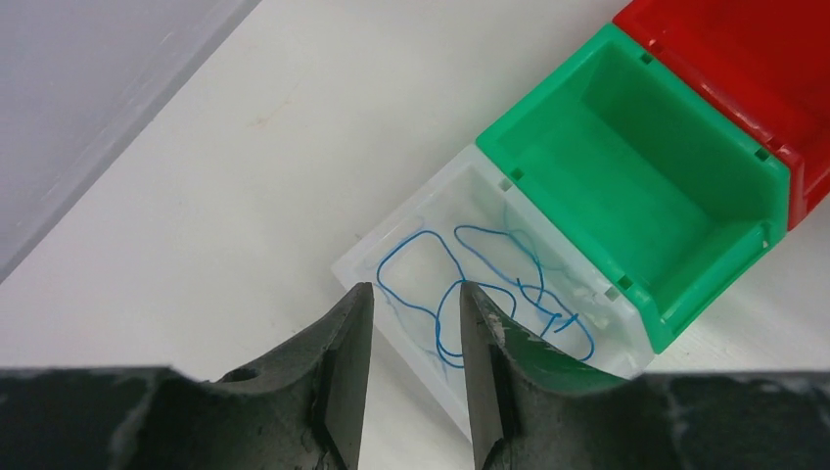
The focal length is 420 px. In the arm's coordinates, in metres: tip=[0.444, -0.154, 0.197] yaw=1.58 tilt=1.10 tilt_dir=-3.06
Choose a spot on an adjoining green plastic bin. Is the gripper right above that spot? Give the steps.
Adjoining green plastic bin: at (658, 186)
Spot straight below the gripper: (456, 309)
Error right in the picture ≈ 0.158 m
Error up in the picture ≈ 0.090 m
Picture right, in the arm's axes = (cos(yaw), sin(yaw)) = (cos(1.58), sin(1.58)) = (-0.009, 1.000)
Picture up, in the arm's axes = (-sin(yaw), cos(yaw)) = (-1.000, -0.009)
Move = error right · picture right + error up · picture up = 0.158 · (-0.009, 1.000) + 0.090 · (-1.000, -0.009) = (-0.091, 0.157) m
Goal = tip + move = (0.444, -0.154) + (-0.091, 0.157) = (0.353, 0.003) m
Distance to move = √((-0.091)² + 0.157²) = 0.181 m
Lined up (within 0.02 m)? 0.181 ≥ 0.02, so no
